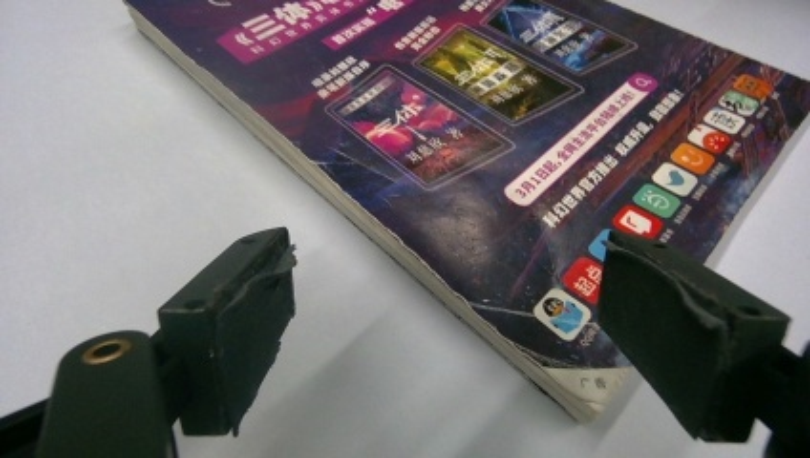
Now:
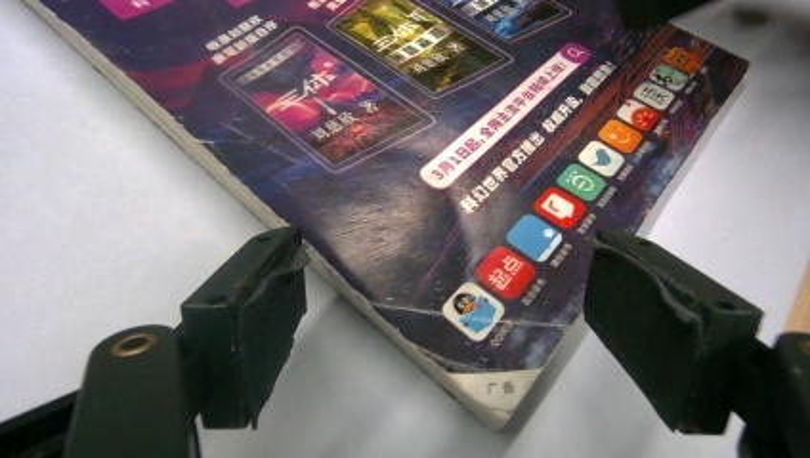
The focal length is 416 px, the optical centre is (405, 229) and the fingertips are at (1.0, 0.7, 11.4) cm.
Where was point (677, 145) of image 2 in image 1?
[751, 167]
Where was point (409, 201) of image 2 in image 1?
[497, 216]
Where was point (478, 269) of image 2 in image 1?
[563, 277]
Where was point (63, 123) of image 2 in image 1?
[196, 148]
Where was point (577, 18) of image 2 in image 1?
[643, 50]
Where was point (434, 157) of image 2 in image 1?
[516, 177]
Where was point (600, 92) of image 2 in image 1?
[670, 118]
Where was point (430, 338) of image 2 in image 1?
[525, 336]
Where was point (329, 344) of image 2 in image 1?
[428, 340]
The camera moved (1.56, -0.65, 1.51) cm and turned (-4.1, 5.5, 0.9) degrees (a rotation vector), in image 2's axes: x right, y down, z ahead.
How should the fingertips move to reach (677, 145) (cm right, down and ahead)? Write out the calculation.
Same point in image 1: (751, 167)
Lens distortion: small
Corrected for the turn = (751, 167) rotated by (4.1, -5.5, -0.9) degrees = (691, 137)
Disparity in x = 691 − 677 = 14 px
Pixels from centre = 691 − 405 = 286 px
Depth = (focal length × move right − pixels from centre × move ahead) / disparity = (416 × 1.56 − 286 × 1.51) / 14 = (648.96 − 431.86) / 14 = 217.1 / 14 = 15.5 cm
Right of the camera = (x − centre x) × depth / focal length = (677 − 405) × 15.5 / 416 = 10.1 cm
Down from the camera = (y − centre y) × depth / focal length = (145 − 229) × 15.5 / 416 = -3.1 cm
Offset = (right, down, depth) − fingertips = (10.1, -3.1, 15.5) − (1.0, 0.7, 11.4) = (9.1, -3.8, 4.1) cm
Between the fingers? no
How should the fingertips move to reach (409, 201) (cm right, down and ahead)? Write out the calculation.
Same point in image 1: (497, 216)
Lens distortion: small
Corrected for the turn = (497, 216) rotated by (4.1, -5.5, -0.9) degrees = (456, 185)
Disparity in x = 456 − 409 = 47 px
Pixels from centre = 456 − 405 = 51 px
Depth = (focal length × move right − pixels from centre × move ahead) / disparity = (416 × 1.56 − 51 × 1.51) / 47 = (648.96 − 77.01) / 47 = 571.95 / 47 = 12.2 cm
Right of the camera = (x − centre x) × depth / focal length = (409 − 405) × 12.2 / 416 = 0.1 cm
Down from the camera = (y − centre y) × depth / focal length = (201 − 229) × 12.2 / 416 = -0.8 cm
Offset = (right, down, depth) − fingertips = (0.1, -0.8, 12.2) − (1.0, 0.7, 11.4) = (-0.9, -1.5, 0.8) cm
Between the fingers? maybe
